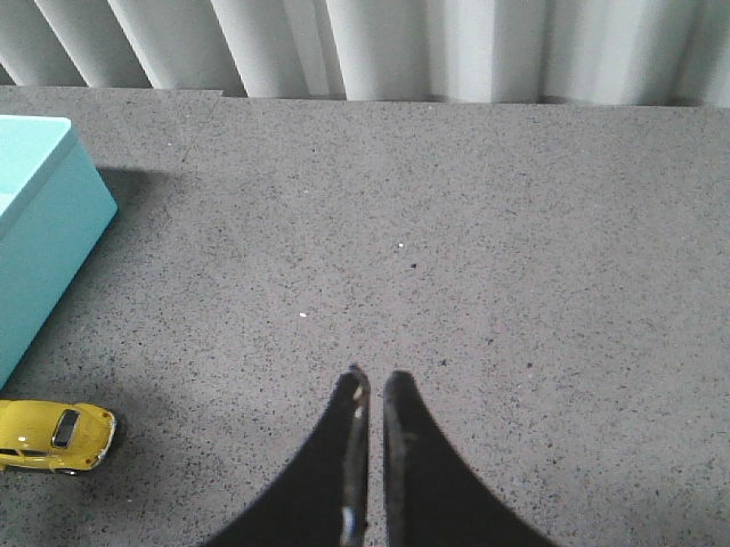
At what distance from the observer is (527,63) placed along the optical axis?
0.556 metres

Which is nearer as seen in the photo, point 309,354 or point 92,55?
point 309,354

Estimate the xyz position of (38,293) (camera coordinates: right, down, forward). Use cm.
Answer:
(-27.3, 2.6, 46.4)

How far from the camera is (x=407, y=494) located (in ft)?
0.233

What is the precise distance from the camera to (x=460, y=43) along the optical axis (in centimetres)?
55.0

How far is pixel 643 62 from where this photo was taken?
517mm

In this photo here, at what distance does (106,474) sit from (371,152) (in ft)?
1.177

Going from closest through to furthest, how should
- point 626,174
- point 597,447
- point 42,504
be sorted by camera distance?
point 597,447 → point 42,504 → point 626,174

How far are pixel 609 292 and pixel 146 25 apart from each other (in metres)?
0.547

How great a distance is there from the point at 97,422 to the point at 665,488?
0.371m

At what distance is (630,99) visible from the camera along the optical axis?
550 millimetres

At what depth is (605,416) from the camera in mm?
365

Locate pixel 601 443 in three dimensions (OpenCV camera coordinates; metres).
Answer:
(0.146, 0.115, 0.355)

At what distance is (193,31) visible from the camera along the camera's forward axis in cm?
63.9

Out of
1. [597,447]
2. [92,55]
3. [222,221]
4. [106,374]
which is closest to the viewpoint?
[597,447]

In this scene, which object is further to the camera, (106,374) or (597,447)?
(106,374)

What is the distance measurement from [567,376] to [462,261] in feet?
0.403

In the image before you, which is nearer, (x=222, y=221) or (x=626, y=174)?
(x=626, y=174)

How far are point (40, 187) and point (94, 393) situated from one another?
0.556 feet

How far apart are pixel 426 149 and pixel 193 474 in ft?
1.152

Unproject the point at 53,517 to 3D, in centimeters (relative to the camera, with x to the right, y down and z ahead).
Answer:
(-21.3, 17.3, 37.9)

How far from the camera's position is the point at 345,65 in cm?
59.6

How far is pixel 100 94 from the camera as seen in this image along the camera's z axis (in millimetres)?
700
